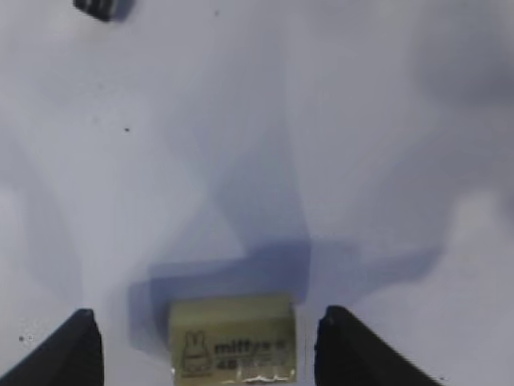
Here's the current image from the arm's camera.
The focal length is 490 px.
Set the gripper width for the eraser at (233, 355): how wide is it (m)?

0.031m

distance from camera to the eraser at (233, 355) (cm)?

12.3cm

